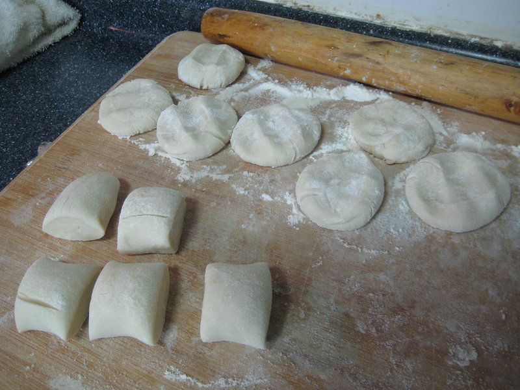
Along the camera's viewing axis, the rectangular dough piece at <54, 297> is twenty-seven centimetres out.
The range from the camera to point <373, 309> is twenty-seven centimetres.
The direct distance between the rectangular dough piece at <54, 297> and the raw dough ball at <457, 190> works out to twenty-three centimetres.
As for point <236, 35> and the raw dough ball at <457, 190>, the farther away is point <236, 35>.
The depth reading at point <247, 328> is twenty-five centimetres.
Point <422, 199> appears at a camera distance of twenty-nine centimetres.
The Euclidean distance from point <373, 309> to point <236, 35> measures twenty-three centimetres.
